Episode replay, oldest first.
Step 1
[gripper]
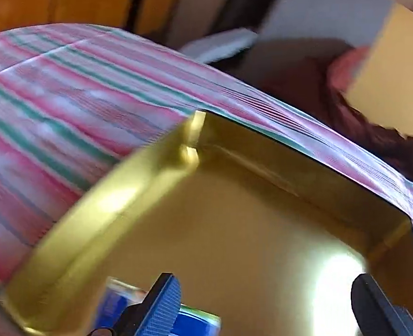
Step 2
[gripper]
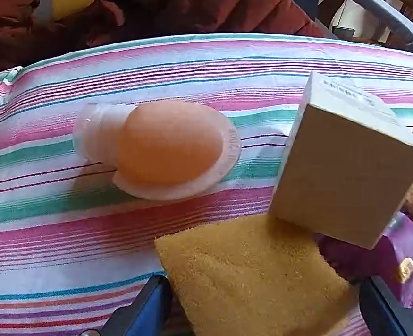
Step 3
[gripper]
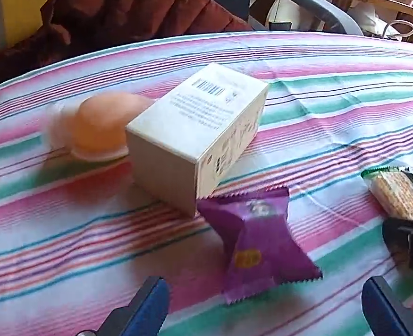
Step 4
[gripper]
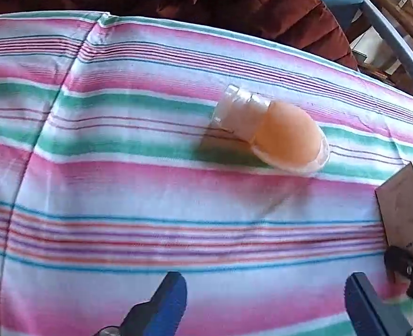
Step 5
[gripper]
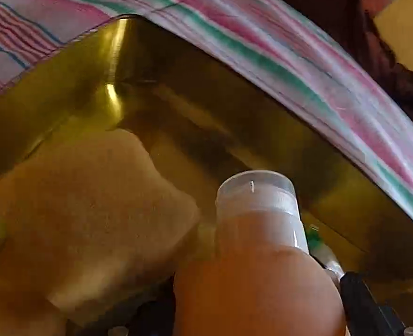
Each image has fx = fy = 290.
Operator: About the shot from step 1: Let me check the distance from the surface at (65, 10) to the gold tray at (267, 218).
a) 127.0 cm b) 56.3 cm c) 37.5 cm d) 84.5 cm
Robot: d
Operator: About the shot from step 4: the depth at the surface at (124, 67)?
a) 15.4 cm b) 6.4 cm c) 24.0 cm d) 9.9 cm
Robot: c
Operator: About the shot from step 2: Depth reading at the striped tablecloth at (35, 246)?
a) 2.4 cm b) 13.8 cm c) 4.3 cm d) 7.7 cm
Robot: b
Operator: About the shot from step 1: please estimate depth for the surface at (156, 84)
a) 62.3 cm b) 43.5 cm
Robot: b
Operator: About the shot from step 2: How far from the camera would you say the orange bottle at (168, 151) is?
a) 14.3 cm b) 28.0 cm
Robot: a
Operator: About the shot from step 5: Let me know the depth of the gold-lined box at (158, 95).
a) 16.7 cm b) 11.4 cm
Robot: a
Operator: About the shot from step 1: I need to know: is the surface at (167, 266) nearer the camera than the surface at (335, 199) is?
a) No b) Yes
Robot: b
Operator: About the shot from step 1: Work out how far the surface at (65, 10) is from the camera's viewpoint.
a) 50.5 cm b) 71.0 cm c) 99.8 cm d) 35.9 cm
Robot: b
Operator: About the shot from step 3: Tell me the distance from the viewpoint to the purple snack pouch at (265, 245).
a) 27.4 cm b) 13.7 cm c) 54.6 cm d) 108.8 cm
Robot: b
